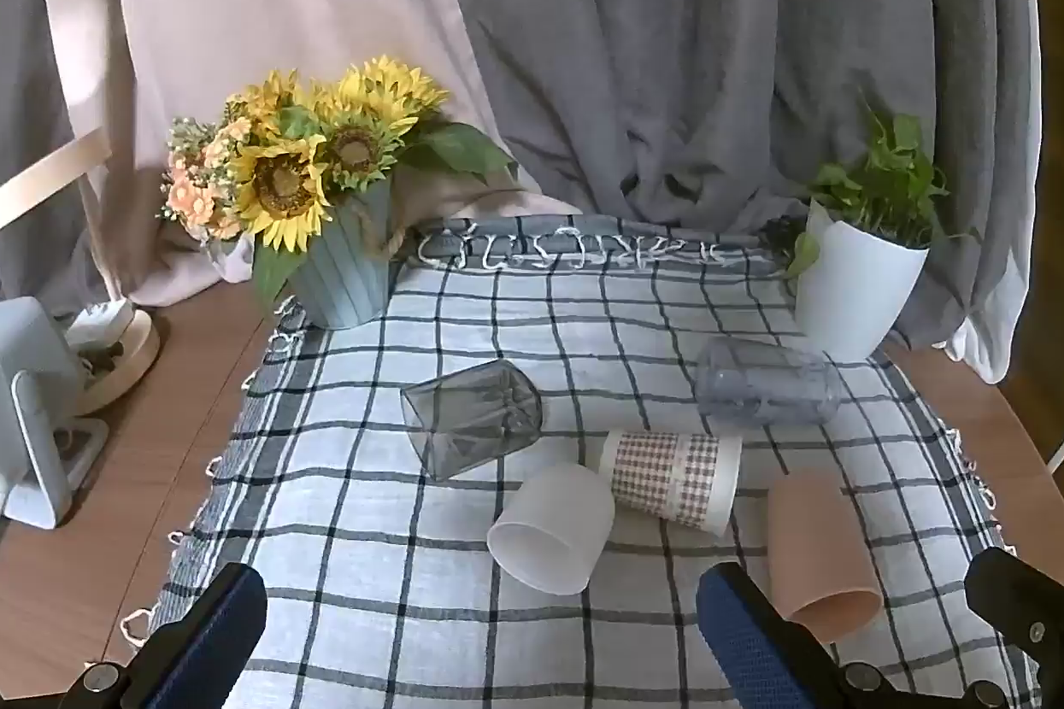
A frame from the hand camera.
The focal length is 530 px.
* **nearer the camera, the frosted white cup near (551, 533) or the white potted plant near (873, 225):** The frosted white cup
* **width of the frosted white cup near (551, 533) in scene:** 63 mm
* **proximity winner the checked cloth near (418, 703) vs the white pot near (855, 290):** The checked cloth
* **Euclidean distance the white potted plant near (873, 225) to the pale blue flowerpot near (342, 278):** 551 mm
